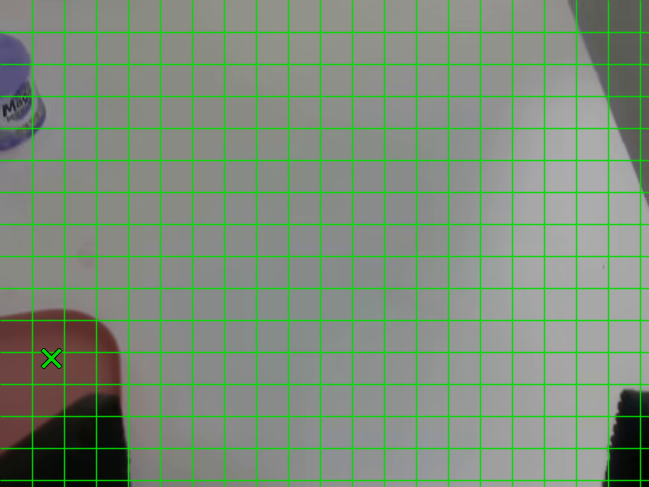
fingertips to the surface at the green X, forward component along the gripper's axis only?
25 cm
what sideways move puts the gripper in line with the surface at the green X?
17 cm left
